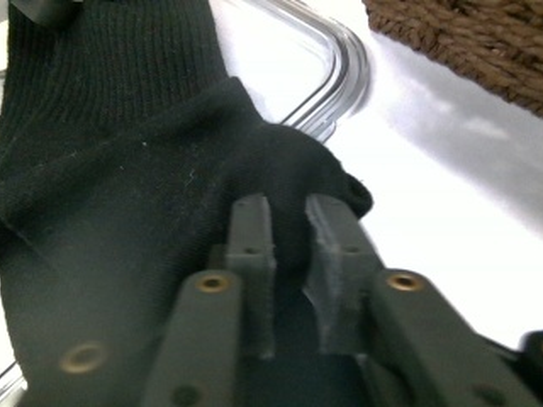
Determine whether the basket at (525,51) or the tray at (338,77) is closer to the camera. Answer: the basket
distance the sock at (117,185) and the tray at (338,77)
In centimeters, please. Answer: 8.8 cm
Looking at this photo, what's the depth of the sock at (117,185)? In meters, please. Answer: 0.104 m
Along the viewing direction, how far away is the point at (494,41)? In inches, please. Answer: 4.5 in
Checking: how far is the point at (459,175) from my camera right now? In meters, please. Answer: 0.118 m
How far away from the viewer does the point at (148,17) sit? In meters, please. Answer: 0.146 m
